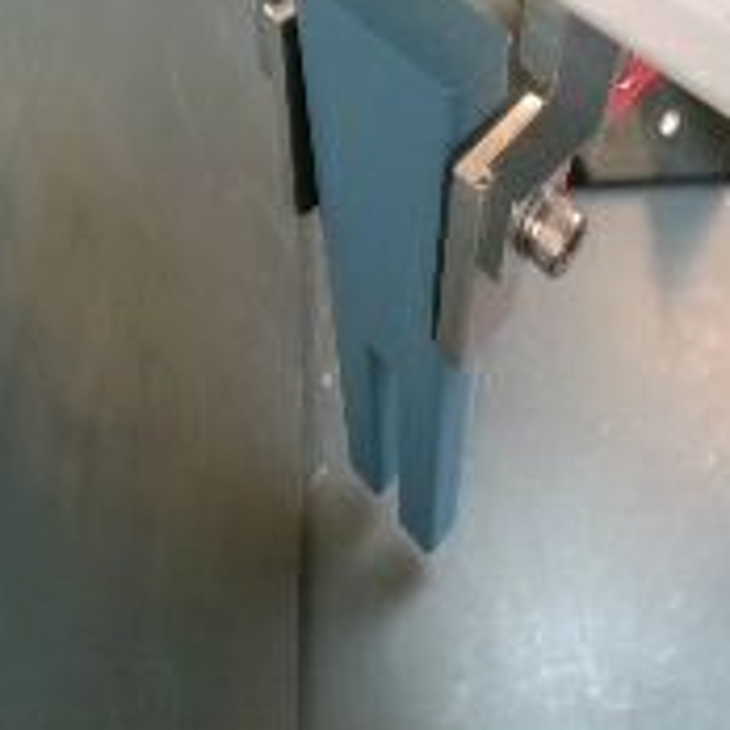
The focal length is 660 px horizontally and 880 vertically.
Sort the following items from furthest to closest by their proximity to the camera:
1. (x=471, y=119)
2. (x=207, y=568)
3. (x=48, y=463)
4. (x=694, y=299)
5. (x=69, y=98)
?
(x=694, y=299)
(x=69, y=98)
(x=207, y=568)
(x=48, y=463)
(x=471, y=119)

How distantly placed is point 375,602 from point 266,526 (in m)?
0.048

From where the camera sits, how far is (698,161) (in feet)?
1.107

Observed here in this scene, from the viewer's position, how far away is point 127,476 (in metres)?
0.204

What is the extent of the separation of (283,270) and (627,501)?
0.163 metres

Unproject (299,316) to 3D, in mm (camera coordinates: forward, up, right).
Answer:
(290, 16, -29)

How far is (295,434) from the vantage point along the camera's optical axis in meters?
0.263

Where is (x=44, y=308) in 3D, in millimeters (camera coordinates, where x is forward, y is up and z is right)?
(202, 13, -100)

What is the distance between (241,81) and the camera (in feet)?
1.033

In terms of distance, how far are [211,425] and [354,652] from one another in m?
0.082

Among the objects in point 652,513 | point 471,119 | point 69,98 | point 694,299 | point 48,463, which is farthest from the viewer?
point 694,299

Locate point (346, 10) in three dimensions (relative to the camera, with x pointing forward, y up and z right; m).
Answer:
(0.116, 0.047, -0.003)

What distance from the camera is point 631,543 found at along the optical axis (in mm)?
259

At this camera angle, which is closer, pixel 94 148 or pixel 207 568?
pixel 207 568

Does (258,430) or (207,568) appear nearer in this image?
(207,568)

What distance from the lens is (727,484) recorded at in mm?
270

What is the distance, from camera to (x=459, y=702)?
0.235m

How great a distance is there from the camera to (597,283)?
31.3cm

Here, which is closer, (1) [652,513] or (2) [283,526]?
(2) [283,526]

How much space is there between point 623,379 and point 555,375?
0.030m

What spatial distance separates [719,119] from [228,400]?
0.280m

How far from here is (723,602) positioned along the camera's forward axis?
25.0cm

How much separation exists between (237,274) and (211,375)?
0.135 feet
